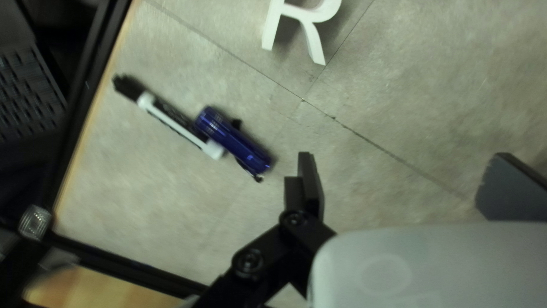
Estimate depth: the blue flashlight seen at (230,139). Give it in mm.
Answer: That's 303 millimetres.
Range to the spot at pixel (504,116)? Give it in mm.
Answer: About 329 millimetres from the camera.
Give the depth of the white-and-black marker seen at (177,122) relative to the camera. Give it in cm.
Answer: Its depth is about 30.1 centimetres.
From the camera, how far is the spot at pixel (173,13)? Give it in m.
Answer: 0.267 metres or so.
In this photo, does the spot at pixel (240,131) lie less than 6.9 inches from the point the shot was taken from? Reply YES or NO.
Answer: NO
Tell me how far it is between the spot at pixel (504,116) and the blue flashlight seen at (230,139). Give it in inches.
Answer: I'd say 11.6 inches.
